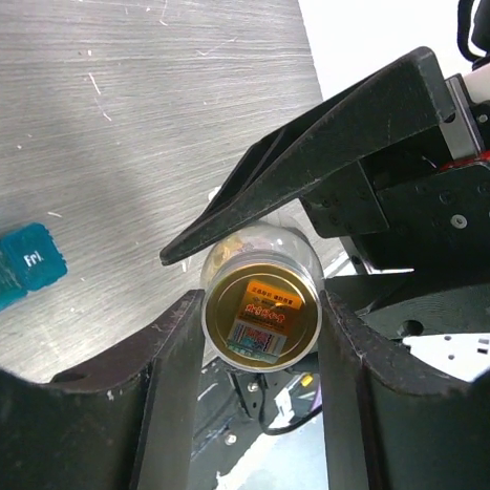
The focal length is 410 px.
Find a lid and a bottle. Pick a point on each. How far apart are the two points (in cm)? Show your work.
Lid: at (261, 315), depth ~ 13.5 cm
Bottle: at (261, 277), depth ~ 13.3 cm
Offset in the image plane ~ 1.3 cm
Depth offset = 13.5 - 13.3 = 0.2 cm
Total distance = sqrt(offset in the image plane**2 + depth offset**2) = sqrt(1.3**2 + 0.2**2) = 1.3 cm
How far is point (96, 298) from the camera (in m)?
0.315
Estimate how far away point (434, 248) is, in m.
0.163
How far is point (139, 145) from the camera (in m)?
0.357
